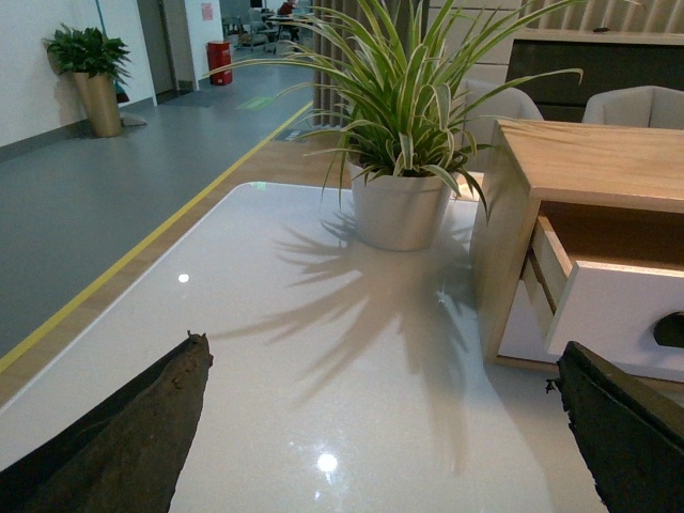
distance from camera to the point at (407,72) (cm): 50.7
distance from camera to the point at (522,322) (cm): 42.0
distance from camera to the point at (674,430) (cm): 6.9
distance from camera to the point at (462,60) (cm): 55.3
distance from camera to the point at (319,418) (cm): 40.7
